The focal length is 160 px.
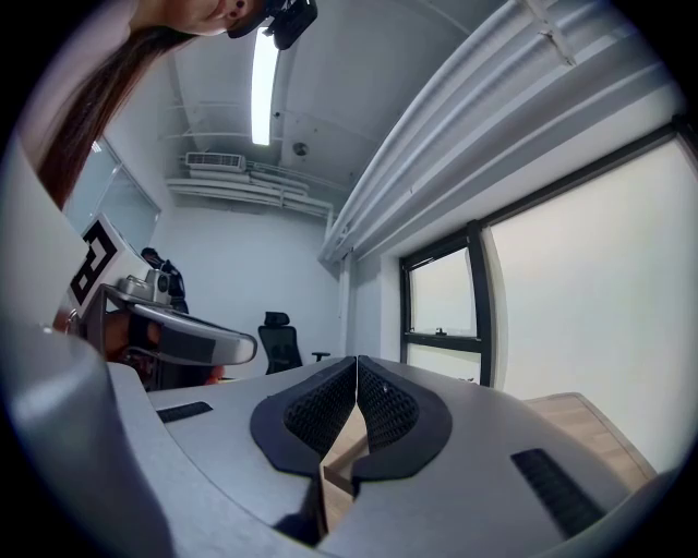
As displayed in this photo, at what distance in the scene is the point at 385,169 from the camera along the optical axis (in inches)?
35.84

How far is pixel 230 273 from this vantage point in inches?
81.65

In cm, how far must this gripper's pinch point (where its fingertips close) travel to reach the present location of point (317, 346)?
245.0

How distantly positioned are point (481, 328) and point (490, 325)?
6.6 centimetres

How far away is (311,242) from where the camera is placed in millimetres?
2656

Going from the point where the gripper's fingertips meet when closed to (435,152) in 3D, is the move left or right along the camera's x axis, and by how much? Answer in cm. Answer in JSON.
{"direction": "right", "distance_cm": 46.4}

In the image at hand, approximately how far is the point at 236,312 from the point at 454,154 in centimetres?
284.7

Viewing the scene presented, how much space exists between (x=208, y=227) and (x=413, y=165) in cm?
295.3

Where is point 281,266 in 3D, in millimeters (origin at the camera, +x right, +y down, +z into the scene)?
(-1107, -153, 2384)

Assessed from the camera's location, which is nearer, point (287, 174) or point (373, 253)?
point (373, 253)

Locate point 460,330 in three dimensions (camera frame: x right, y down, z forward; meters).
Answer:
(0.830, 0.426, 1.127)

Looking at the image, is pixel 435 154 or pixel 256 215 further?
pixel 256 215

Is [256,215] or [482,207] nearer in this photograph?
[482,207]

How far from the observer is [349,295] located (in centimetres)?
224.0

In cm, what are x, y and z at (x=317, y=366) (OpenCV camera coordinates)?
(-2.4, 5.8, 9.7)

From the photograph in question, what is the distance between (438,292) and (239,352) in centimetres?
154.2

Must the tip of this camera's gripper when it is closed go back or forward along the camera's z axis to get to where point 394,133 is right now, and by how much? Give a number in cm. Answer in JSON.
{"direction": "forward", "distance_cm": 59.5}

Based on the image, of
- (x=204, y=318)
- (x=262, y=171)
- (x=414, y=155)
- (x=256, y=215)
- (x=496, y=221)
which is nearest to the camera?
(x=414, y=155)

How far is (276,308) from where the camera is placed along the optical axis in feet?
7.240

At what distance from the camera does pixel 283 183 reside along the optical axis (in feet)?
7.266

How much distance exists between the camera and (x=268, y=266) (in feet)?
7.577

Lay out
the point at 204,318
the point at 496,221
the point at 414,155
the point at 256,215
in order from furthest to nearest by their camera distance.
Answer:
the point at 256,215
the point at 204,318
the point at 496,221
the point at 414,155

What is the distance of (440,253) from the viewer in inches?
54.22

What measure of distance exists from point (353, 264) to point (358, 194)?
133.1 cm

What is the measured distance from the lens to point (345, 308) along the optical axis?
7.018 ft

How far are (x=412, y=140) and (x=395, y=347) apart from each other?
5.794ft

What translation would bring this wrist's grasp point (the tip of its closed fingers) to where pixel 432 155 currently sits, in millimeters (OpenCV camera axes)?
(453, -751, 662)
